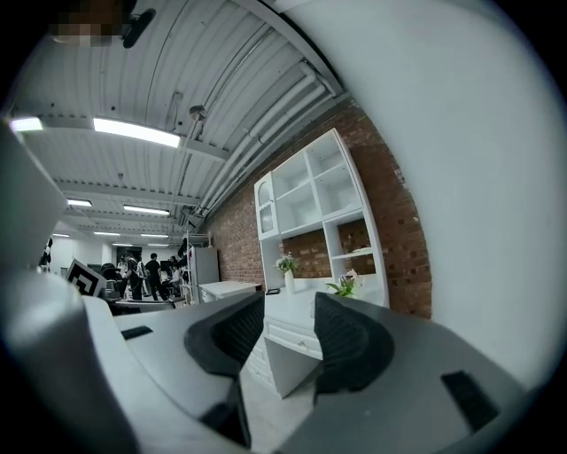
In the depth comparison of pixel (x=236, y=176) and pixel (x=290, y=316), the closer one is pixel (x=290, y=316).
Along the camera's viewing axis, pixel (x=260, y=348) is 0.665 m out.
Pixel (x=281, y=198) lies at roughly 1.161 m from the camera.
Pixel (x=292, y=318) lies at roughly 0.559 m from the camera.
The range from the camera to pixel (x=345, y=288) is 0.545 m.
